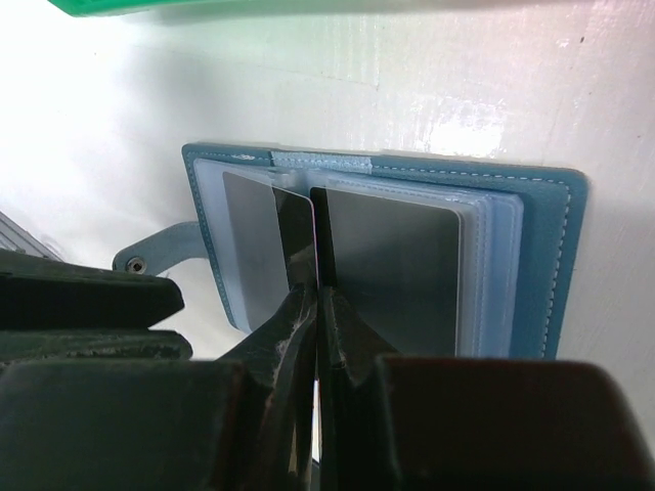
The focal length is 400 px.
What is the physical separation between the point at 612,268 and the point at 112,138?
0.788ft

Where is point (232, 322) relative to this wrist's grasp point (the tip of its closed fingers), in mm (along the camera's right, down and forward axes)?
(-47, 25, 66)

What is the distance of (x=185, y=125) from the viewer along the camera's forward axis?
17.8 cm

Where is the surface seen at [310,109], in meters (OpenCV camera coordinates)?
(-0.005, -0.044, 0.132)

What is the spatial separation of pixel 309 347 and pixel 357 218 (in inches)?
1.86

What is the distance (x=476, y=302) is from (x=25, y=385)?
0.105 meters

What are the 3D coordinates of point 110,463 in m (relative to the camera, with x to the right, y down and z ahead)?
(-0.015, 0.016, 0.028)

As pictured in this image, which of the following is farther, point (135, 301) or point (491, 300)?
point (135, 301)

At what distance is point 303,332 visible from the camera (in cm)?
9.2

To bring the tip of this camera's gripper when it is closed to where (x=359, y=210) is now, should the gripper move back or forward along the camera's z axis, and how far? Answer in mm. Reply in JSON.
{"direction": "back", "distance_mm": 24}

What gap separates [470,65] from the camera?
0.318ft

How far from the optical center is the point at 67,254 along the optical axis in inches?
15.04

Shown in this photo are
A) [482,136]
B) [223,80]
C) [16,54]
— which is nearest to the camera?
[482,136]

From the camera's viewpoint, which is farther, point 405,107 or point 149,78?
point 149,78

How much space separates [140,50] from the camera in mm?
176

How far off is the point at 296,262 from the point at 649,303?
0.107 metres

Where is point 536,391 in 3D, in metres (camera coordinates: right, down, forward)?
(0.017, 0.012, 0.031)

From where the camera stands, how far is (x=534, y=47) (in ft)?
0.287

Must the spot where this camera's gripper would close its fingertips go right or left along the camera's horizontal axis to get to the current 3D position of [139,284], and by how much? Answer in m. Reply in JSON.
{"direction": "left", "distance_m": 0.073}

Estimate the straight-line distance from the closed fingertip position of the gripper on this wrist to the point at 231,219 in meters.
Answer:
0.053

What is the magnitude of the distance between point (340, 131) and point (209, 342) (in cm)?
18.5

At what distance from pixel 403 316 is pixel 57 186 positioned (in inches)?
12.18

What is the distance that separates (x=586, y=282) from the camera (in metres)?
0.101

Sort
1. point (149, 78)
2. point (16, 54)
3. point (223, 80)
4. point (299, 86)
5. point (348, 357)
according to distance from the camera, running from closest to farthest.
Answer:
point (348, 357)
point (299, 86)
point (223, 80)
point (149, 78)
point (16, 54)

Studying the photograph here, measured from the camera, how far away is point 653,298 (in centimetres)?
9.3

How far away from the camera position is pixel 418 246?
0.116m

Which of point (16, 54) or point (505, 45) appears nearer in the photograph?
point (505, 45)
